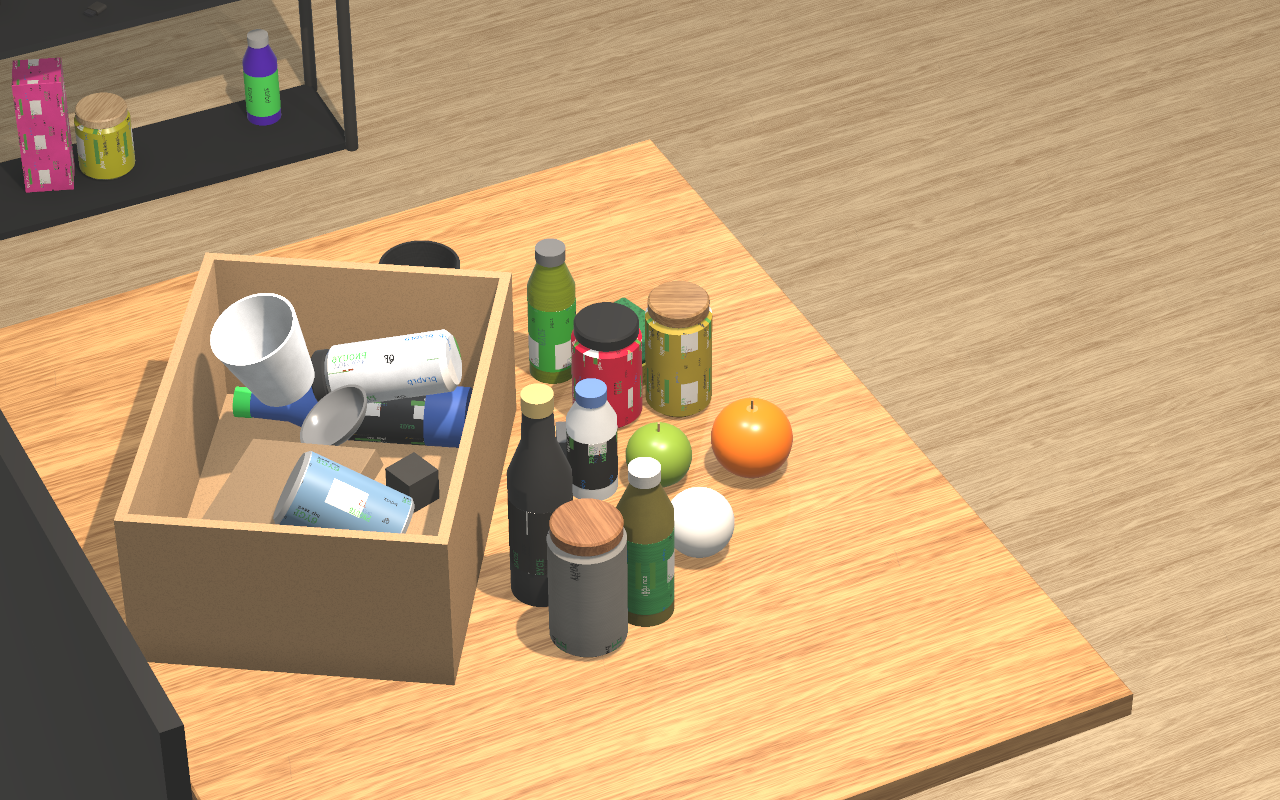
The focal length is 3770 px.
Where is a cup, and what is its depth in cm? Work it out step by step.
Pixel: (264, 348)
Edge pixels: (229, 306), (310, 386)
Apparent size = sqrt((310 - 229)^2 + (386 - 306)^2) = 114 px
True size: about 10.8 cm
Distance = focal length * true size / apparent size = 3770 * 10.8 / 114 = 357.2 cm
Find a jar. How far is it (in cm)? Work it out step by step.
Pixel: (678, 349)
Edge pixels: (678, 281), (678, 416)
Apparent size = 416 - 281 = 135 px
True size: about 13.6 cm
Distance = focal length * true size / apparent size = 3770 * 13.6 / 135 = 379.8 cm
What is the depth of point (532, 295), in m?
3.711
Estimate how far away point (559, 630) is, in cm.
344.4
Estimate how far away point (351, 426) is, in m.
3.551
